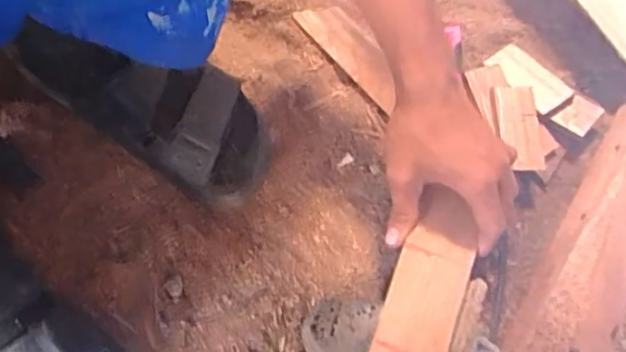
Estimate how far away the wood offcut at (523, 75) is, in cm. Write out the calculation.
Endpoints: (497, 50), (561, 107)
Actual span ≈ 8.1 cm
Span in pixels = √((561 − 497)² + (107 − 50)²) = 86 px
Focal length ≈ 580 px
Distance = focal length × actual span ÷ span in pixels = 580 × 8.1 ÷ 86 = 54.6 cm
